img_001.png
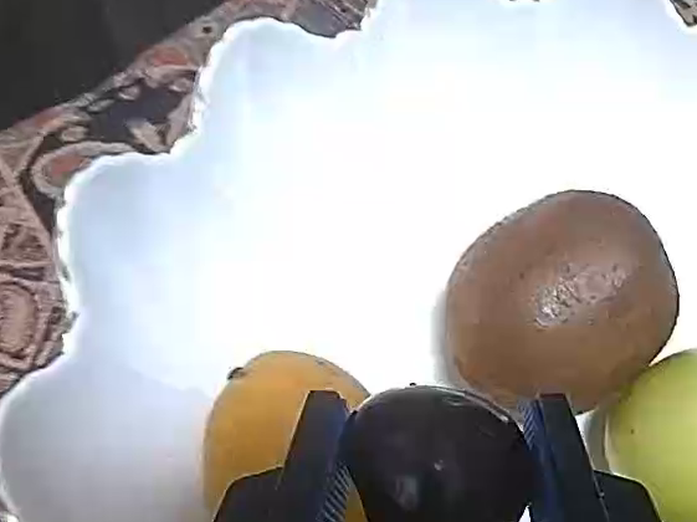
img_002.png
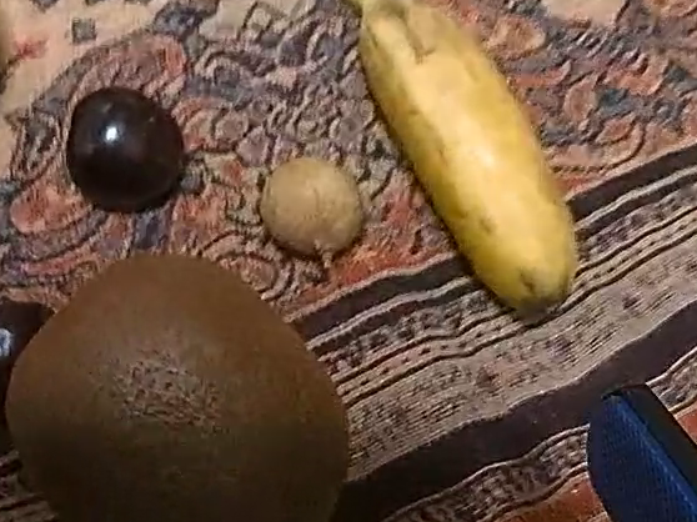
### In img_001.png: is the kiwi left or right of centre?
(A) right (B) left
(A) right

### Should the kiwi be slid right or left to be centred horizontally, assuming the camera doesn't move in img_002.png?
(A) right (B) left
(A) right

